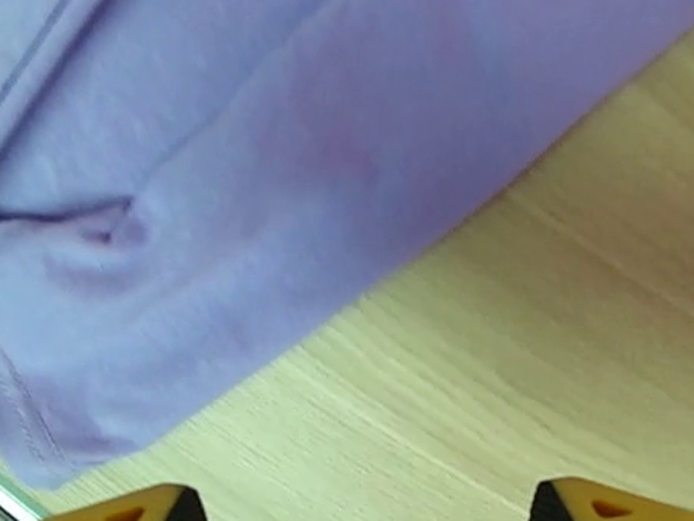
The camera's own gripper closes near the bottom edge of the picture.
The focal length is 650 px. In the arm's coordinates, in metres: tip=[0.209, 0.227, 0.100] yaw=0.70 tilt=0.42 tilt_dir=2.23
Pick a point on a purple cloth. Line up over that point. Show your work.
Purple cloth: at (252, 16)
Spot straight below the gripper: (362, 342)
Error right in the picture: about -0.031 m
Error up in the picture: about 0.095 m
Picture right, in the arm's axes = (cos(yaw), sin(yaw)) = (cos(0.70), sin(0.70)) = (0.765, 0.644)
Picture up, in the arm's axes = (-sin(yaw), cos(yaw)) = (-0.644, 0.765)
Move = error right * picture right + error up * picture up = -0.031 * (0.765, 0.644) + 0.095 * (-0.644, 0.765) = (-0.085, 0.053) m
New position = tip + move = (0.209, 0.227) + (-0.085, 0.053) = (0.124, 0.280) m
Distance to move = sqrt((-0.085)^2 + 0.053^2) = 0.100 m
Lined up before moving (within 0.02 m)? 0.100 >= 0.02, so no
